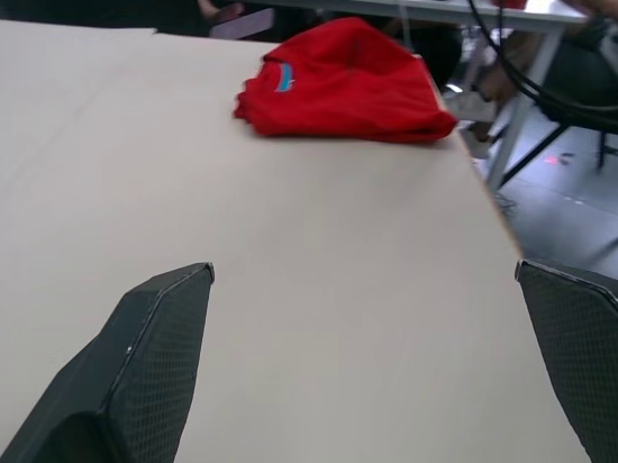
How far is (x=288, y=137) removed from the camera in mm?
441

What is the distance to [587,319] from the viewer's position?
0.074 metres

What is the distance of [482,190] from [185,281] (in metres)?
0.356

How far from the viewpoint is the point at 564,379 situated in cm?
8.0

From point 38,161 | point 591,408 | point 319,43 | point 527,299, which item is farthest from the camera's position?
point 319,43

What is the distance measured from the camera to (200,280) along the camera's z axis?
94 mm

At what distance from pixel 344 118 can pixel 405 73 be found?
0.472 feet

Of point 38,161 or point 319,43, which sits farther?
point 319,43

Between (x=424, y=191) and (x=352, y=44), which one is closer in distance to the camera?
(x=424, y=191)

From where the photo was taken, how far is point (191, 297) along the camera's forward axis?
0.088 meters

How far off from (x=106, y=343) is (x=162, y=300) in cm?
1.2

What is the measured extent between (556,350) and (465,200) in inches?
12.06

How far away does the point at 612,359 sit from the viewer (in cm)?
6.7

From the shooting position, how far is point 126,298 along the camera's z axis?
75mm

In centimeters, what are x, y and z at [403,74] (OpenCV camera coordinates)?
(11.4, -18.7, 52.8)

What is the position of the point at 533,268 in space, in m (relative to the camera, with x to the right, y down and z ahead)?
(0.049, 0.008, 0.095)

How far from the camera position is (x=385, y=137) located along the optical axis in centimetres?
44.5

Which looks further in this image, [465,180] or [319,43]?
[319,43]

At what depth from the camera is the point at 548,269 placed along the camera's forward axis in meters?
0.089

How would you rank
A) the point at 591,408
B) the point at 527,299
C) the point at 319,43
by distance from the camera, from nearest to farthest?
the point at 591,408 → the point at 527,299 → the point at 319,43

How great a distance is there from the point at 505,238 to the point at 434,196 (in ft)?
0.227

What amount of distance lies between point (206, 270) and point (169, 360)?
2.8cm

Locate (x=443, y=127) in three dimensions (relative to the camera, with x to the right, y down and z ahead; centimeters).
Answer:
(13.2, -10.2, 43.3)
